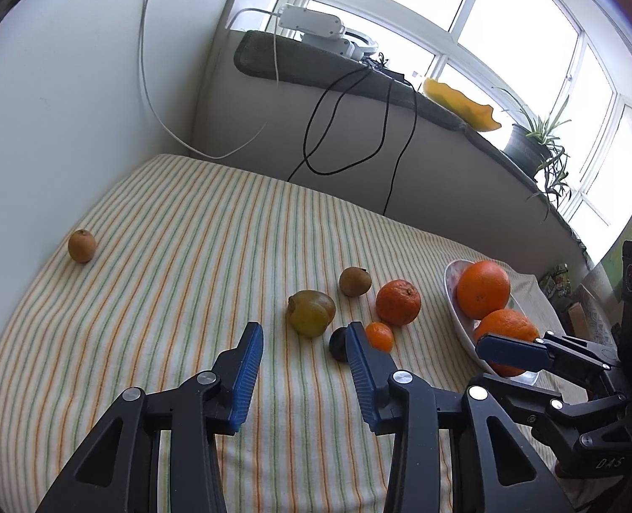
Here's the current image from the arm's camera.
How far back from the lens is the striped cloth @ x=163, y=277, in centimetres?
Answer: 16.3 cm.
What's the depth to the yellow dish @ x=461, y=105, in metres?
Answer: 0.390 m.
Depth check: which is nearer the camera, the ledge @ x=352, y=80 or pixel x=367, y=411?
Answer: Pixel x=367, y=411.
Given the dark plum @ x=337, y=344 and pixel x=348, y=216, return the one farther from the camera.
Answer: Pixel x=348, y=216.
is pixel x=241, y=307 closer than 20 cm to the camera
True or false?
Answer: True.
